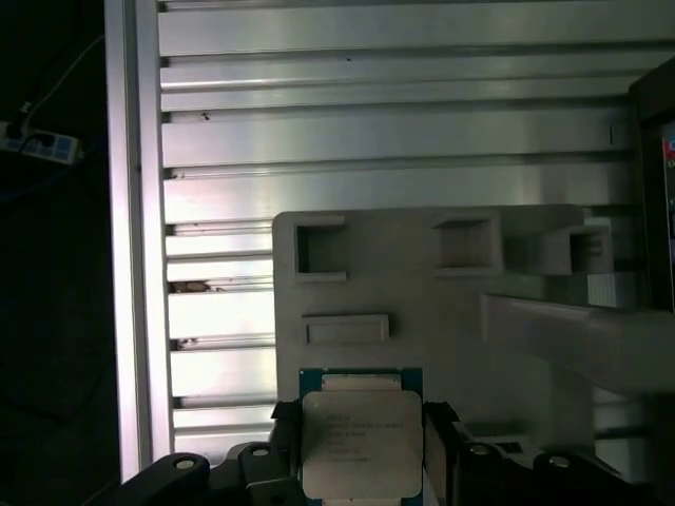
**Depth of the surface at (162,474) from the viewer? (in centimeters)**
I'd say 9.5cm.

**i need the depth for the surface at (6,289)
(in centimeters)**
Roughly 107.4cm.

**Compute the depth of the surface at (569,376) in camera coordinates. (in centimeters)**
I'd estimate 28.8cm.

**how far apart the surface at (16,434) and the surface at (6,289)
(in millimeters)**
382mm

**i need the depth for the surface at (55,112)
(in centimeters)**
That's 109.1cm.

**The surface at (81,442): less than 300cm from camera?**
Yes

